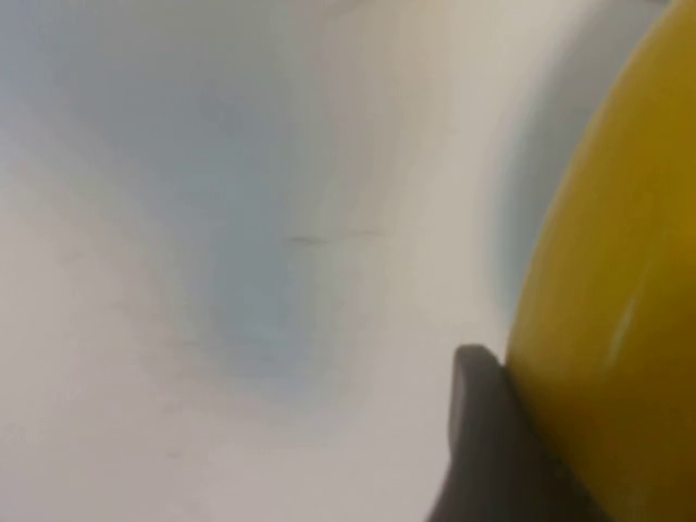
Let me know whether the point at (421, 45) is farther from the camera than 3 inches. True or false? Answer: True.
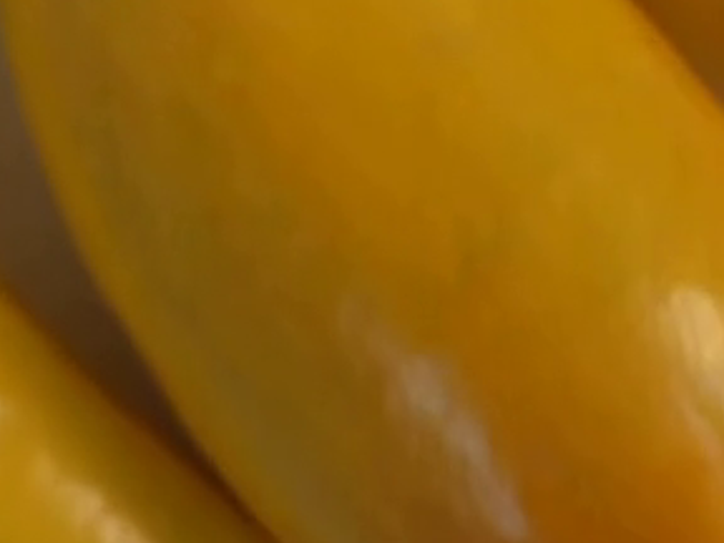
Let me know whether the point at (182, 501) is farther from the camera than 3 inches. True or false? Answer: True.
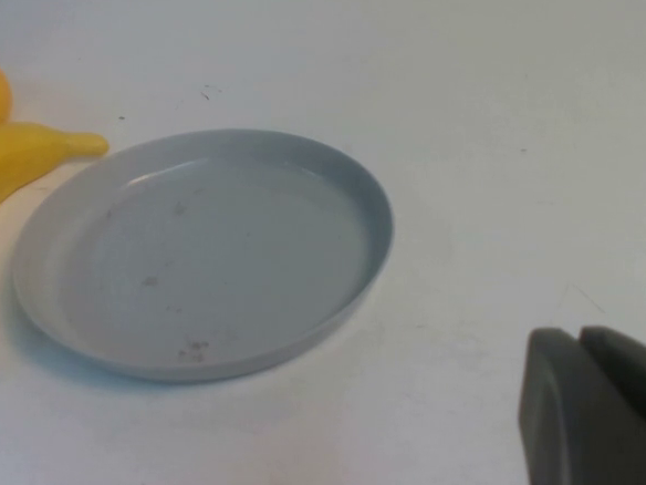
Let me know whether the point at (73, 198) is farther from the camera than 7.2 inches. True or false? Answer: True.
